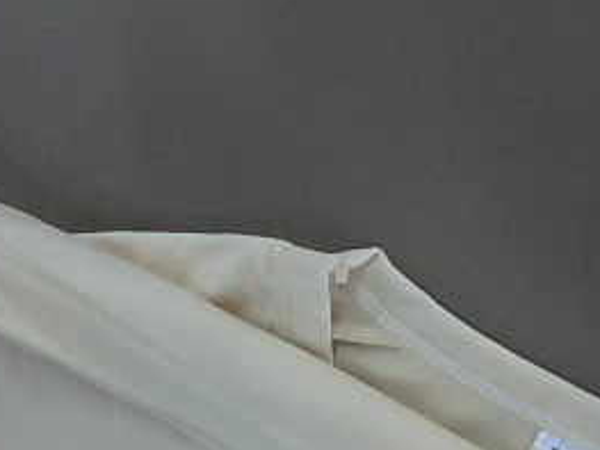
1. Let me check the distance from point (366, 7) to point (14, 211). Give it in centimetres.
12.8 centimetres
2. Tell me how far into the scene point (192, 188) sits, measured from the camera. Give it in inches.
13.0 inches
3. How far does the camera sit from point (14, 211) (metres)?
0.337 metres
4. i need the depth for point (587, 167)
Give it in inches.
11.1 inches
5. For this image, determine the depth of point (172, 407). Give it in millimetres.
330 millimetres
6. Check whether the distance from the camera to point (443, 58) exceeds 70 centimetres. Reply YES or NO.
NO
